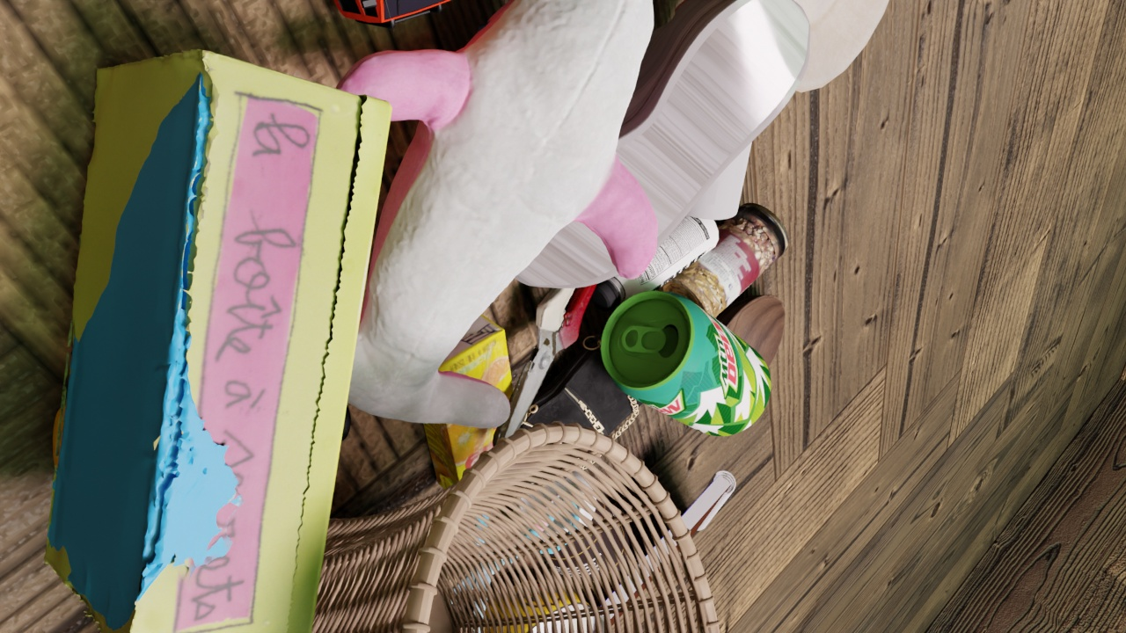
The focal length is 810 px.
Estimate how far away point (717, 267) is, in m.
0.653
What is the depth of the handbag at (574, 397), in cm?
63.8
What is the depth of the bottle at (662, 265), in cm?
62.3
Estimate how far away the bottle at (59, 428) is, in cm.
42.8
